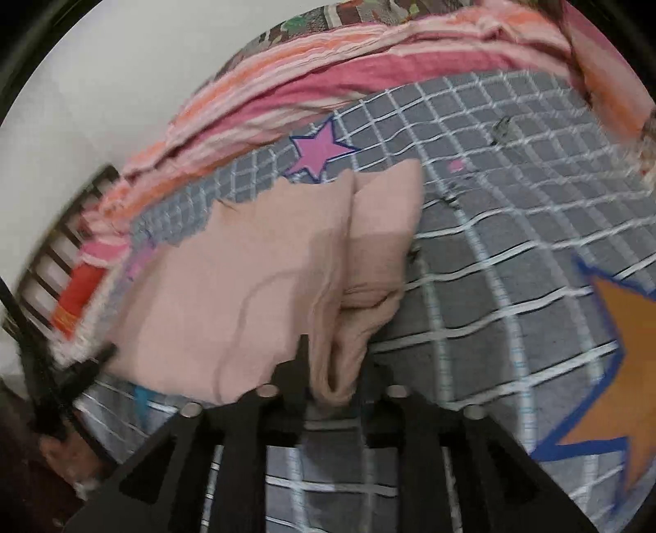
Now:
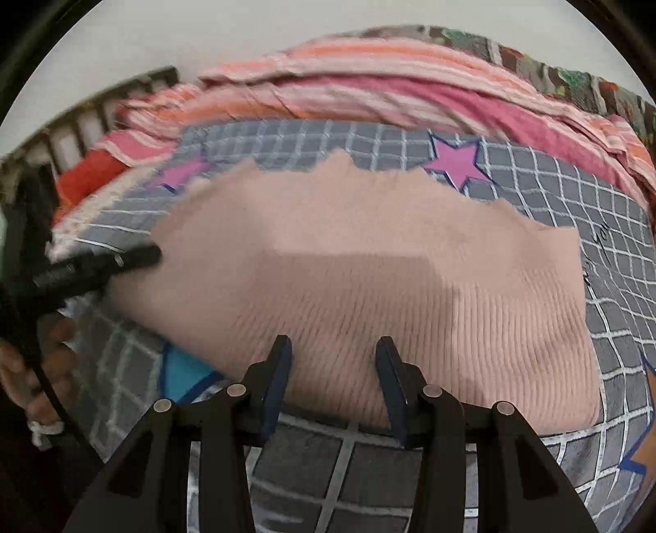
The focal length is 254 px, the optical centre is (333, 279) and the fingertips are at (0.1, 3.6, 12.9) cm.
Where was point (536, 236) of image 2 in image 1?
[359, 195]
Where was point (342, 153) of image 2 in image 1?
[216, 202]
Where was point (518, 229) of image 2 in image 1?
[346, 195]
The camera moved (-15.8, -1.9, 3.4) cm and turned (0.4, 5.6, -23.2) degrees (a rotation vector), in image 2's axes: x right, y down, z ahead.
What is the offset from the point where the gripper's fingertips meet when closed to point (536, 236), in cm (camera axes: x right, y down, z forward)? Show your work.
In image 1: (359, 195)
Lens distortion: too large to triangulate
Depth ~ 17.0 cm
Right of the camera ~ 18.2 cm
Down from the camera ~ -3.8 cm
Offset = (right, down, depth) - fingertips = (18.2, -3.8, 17.0) - (0.1, 3.6, 12.9) = (18.1, -7.4, 4.1) cm
Would the fingertips close on that exact spot? no
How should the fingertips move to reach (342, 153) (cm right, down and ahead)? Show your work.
In image 1: (216, 202)
Lens distortion: too large to triangulate
Depth ~ 29.7 cm
Right of the camera ~ 1.2 cm
Down from the camera ~ -16.1 cm
Offset = (right, down, depth) - fingertips = (1.2, -16.1, 29.7) - (0.1, 3.6, 12.9) = (1.1, -19.7, 16.8) cm
Would the fingertips close on that exact spot? no
